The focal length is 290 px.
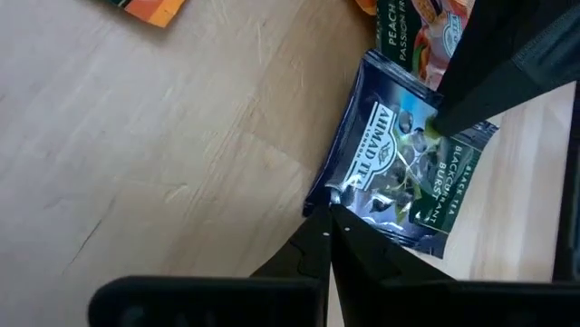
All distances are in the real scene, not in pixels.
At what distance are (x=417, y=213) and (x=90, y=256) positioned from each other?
0.11m

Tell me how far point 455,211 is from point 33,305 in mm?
149

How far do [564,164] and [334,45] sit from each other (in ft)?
0.70

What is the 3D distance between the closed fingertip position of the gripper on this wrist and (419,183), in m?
0.04

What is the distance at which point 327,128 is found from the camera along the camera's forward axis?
113mm

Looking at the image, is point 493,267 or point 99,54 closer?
point 99,54

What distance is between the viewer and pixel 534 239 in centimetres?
18.4

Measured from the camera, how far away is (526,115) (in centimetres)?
19.2

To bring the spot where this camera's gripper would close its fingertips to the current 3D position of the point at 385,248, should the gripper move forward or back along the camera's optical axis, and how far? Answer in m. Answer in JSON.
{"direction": "back", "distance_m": 0.040}

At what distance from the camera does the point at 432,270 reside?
0.06m

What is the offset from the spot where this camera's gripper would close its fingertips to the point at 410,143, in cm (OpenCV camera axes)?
(3.7, -2.8, 0.7)

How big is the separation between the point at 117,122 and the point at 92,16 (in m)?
0.03

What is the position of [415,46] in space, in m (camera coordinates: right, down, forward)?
(0.055, -0.054, 0.131)

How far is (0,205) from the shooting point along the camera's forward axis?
0.07 meters

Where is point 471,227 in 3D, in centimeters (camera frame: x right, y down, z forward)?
(9.4, 3.2, 15.3)

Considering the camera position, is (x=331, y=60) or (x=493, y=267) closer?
(x=331, y=60)

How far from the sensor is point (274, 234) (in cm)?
9.8

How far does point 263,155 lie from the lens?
0.10 metres

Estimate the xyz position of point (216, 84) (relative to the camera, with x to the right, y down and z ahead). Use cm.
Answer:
(-2.4, -2.6, 9.3)

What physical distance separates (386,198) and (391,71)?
4.8cm

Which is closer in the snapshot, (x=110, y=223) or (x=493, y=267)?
(x=110, y=223)

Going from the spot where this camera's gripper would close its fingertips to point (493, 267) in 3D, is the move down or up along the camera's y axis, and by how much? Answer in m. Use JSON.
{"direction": "down", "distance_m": 0.036}

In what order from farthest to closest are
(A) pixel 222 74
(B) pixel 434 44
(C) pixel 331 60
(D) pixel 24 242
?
(B) pixel 434 44 > (C) pixel 331 60 > (A) pixel 222 74 > (D) pixel 24 242

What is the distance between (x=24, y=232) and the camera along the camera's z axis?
0.07m

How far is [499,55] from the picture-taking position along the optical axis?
0.326 feet

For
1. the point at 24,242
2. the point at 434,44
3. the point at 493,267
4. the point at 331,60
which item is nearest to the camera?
the point at 24,242

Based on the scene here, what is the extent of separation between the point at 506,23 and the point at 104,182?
135 millimetres
